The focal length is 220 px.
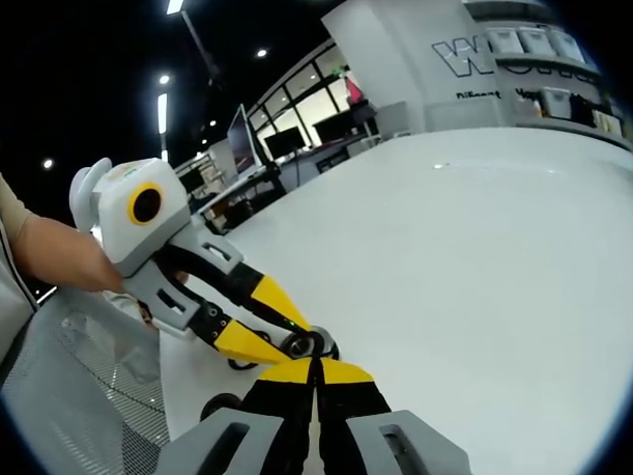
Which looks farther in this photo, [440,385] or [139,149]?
[139,149]

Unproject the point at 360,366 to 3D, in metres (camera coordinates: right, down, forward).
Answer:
(0.029, 0.086, 0.126)

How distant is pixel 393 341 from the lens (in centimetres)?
13.2

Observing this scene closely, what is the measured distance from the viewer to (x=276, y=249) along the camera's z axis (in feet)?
1.152

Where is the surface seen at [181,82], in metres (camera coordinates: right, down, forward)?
(-1.831, -2.170, 2.010)

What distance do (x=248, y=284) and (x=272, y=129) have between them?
474.2 centimetres

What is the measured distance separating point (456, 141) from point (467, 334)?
2.191 feet

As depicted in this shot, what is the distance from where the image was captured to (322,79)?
9.476 ft

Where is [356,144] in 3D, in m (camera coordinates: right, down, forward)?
(0.429, -0.990, 2.157)

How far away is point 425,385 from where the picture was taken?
3.72 inches

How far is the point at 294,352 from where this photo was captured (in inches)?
5.23

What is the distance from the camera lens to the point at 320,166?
83.26 inches

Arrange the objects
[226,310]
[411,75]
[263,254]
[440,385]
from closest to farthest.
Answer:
[440,385]
[226,310]
[263,254]
[411,75]

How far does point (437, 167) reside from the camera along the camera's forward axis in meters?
0.392

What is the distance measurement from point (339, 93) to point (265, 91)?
5.194 ft

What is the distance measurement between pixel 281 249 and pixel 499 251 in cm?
29.7

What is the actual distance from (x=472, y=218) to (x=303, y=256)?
0.223 m

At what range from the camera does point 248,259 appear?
36.1 cm

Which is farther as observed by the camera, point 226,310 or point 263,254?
point 263,254

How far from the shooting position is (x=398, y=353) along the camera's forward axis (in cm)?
12.3

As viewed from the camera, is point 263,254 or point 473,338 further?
point 263,254

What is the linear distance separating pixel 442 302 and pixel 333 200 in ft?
1.111

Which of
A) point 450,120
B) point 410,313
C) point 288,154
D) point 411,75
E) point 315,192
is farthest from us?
point 288,154
